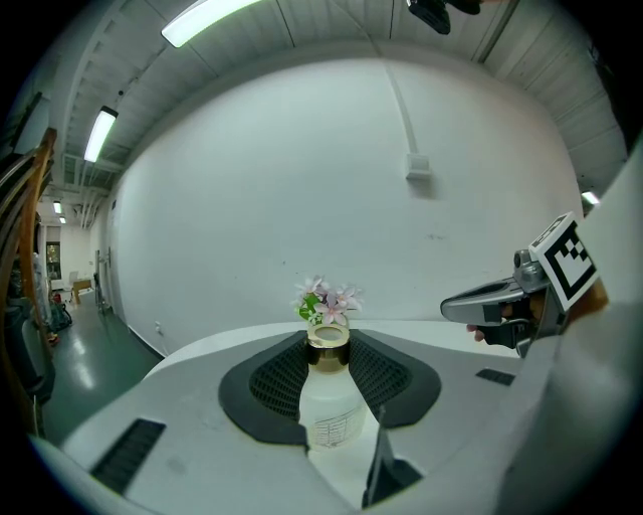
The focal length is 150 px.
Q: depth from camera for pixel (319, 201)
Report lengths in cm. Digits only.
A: 54.1
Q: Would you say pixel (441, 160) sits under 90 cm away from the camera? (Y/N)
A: Y
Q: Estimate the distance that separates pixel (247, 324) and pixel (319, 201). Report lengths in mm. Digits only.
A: 611
